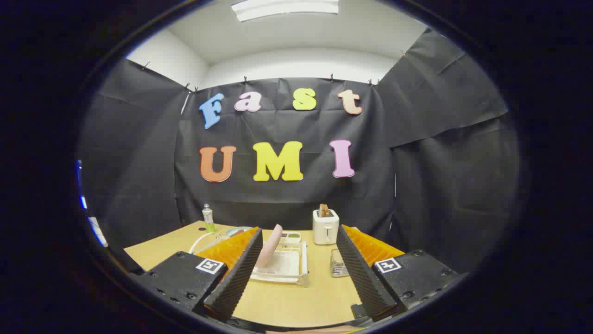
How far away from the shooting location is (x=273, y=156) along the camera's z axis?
1.03 m

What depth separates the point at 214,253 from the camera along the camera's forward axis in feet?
0.25

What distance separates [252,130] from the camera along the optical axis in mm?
1026

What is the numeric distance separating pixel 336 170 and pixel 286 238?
0.62 m

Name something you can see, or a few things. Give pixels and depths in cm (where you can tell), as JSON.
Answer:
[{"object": "small wire basket", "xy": [337, 264]}, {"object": "small green-tinted bottle", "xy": [209, 218], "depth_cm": 66.9}, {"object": "pale bowl", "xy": [237, 229], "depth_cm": 79.7}, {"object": "pink plate", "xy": [271, 246]}, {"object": "white toaster", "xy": [325, 226], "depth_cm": 65.7}, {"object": "wooden table", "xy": [287, 301]}]

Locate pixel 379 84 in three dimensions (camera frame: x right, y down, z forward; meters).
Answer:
(0.743, -0.931, 1.023)

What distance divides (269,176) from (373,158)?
78.7 cm

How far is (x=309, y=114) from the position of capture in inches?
42.52

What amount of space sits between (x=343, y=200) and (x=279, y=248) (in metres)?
0.60

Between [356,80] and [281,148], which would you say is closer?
[281,148]

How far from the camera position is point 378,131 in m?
1.07

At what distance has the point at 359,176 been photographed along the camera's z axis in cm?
104.2

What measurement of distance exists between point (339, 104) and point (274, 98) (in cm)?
54.7

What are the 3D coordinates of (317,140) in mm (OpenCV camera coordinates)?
(119, -250, 1065)

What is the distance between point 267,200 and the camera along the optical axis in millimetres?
983

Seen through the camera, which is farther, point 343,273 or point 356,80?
point 356,80

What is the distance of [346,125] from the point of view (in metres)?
1.09

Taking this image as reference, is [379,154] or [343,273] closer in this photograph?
[343,273]
